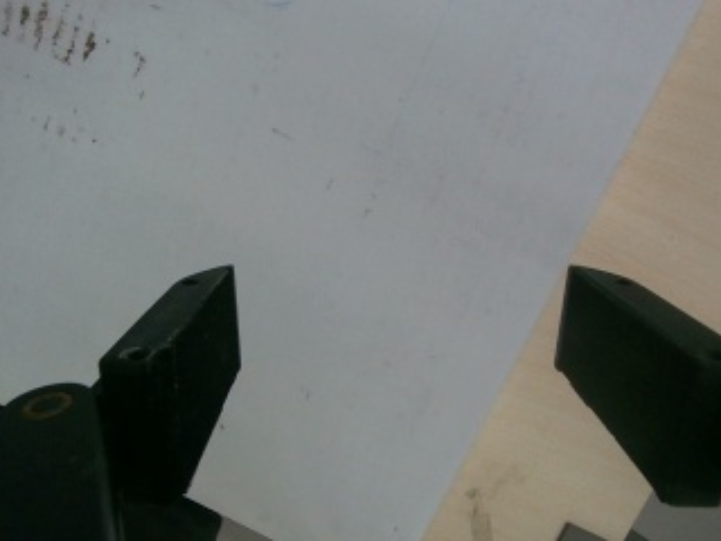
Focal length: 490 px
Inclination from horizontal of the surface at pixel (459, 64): 0°
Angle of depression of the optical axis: 82°
